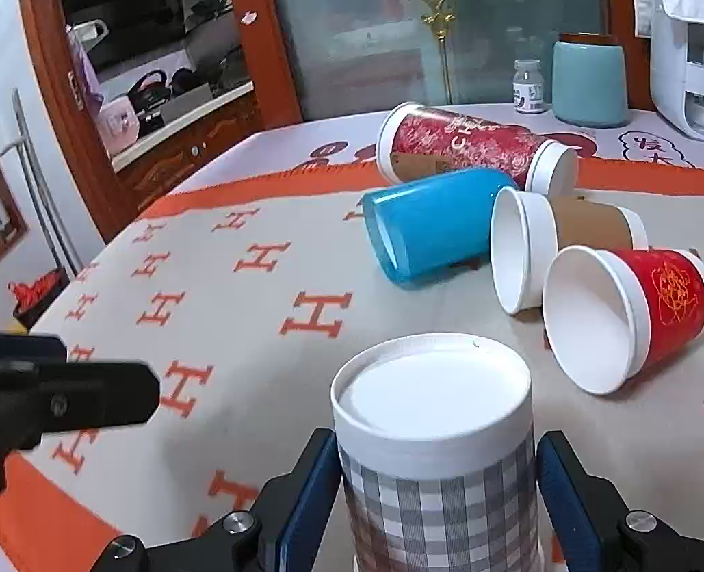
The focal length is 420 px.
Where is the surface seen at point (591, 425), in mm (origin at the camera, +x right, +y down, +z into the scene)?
(114, 66, 171)

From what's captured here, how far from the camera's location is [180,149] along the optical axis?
1.602m

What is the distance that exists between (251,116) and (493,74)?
1.604 meters

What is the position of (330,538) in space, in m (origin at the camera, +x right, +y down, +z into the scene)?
(-0.015, 0.112, 0.165)

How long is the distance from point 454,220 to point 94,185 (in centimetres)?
132.7

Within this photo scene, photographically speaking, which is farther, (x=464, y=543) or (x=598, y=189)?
(x=598, y=189)

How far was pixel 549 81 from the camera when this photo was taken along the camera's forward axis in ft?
1.857

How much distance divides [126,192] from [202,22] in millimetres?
1381

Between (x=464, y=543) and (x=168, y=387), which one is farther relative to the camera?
(x=168, y=387)

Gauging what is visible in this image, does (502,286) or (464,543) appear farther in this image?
(502,286)

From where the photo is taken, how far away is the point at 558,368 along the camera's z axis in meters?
0.204

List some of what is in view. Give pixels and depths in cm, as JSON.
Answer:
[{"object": "H-patterned cloth", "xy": [312, 311], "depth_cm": 30.1}]

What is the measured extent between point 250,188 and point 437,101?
422 mm

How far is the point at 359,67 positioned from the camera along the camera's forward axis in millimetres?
764

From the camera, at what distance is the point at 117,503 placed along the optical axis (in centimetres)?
20.9

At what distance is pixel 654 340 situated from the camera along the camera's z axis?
0.149 meters

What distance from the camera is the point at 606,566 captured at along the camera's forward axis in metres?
0.052

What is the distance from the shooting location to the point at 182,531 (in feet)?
0.607
